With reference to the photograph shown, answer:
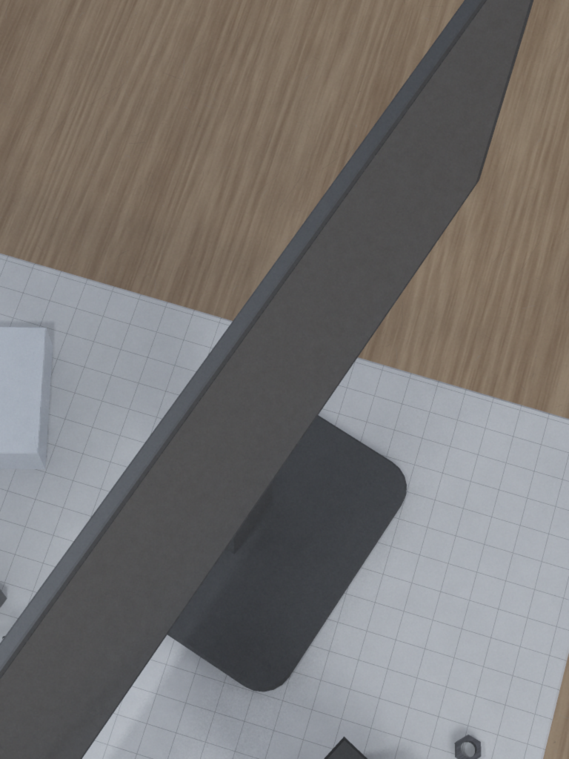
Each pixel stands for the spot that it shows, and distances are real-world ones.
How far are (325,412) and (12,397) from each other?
0.260m

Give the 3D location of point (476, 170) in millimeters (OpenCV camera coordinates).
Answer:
(147, -160, 1198)

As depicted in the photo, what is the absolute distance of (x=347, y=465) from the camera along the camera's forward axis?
129.2cm

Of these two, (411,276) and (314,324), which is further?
(411,276)

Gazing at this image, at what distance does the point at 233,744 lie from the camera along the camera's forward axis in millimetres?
1226

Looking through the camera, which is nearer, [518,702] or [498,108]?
[498,108]

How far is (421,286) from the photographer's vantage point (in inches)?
80.51

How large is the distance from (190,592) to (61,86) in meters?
1.191

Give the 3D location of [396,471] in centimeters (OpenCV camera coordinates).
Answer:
(9.2, 7.6, 129.1)

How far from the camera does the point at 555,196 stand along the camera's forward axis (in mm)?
2092

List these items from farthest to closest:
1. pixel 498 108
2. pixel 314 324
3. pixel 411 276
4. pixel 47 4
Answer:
pixel 47 4
pixel 411 276
pixel 498 108
pixel 314 324

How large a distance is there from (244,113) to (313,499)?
0.962 metres

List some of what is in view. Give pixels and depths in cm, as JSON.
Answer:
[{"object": "monitor", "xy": [258, 430], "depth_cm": 98.5}]

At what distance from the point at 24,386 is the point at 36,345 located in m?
0.037

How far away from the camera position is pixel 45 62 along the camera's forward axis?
2.145m

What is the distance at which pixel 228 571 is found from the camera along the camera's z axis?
1.261 meters

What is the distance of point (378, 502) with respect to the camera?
1282 millimetres

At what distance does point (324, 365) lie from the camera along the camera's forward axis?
42.28 inches
